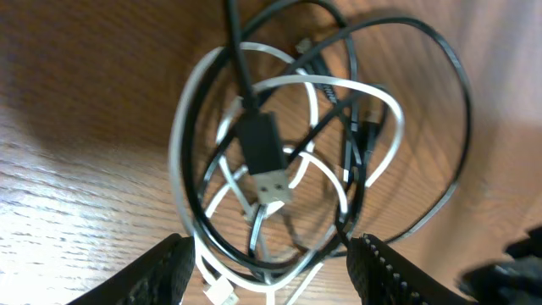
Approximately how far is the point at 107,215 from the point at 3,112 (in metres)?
0.051

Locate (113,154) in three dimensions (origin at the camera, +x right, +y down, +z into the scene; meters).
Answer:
(-0.062, 0.001, 0.107)

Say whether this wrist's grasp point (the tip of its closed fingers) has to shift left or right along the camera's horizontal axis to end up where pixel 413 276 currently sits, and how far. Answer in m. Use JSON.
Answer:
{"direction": "right", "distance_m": 0.034}

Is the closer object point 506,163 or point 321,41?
point 321,41

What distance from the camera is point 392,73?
190 mm

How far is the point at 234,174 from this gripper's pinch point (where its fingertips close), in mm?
55

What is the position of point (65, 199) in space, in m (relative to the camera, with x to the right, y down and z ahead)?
(-0.078, 0.018, 0.103)

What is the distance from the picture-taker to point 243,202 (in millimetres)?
150

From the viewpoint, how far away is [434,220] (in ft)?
1.120

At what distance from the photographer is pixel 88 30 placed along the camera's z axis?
8.9 cm

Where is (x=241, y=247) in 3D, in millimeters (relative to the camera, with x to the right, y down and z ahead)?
(-19, 57, 165)

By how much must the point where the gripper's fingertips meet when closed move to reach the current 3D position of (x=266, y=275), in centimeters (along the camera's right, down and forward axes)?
(-0.3, 3.6, 5.9)

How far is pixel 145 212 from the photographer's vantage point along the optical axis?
0.122 m

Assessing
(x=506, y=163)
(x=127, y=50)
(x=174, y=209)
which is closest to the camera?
(x=127, y=50)

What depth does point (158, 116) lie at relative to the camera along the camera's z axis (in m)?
0.111

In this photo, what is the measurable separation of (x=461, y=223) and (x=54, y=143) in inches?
19.94

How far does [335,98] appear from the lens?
16.2cm

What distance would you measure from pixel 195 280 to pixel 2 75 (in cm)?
12.4

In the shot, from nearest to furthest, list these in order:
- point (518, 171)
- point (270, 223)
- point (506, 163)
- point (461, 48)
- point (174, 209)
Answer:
point (174, 209) → point (270, 223) → point (461, 48) → point (506, 163) → point (518, 171)

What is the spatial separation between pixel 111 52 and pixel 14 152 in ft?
0.148

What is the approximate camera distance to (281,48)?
0.133 meters

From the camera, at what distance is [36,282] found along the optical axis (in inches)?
4.22

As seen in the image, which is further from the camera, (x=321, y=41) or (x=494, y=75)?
(x=494, y=75)

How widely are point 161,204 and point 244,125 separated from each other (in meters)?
0.058

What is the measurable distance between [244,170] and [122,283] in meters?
0.088

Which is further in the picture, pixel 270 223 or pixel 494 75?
pixel 494 75

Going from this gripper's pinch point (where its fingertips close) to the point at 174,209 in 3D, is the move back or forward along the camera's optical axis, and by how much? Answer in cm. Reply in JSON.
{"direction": "forward", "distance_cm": 3.6}
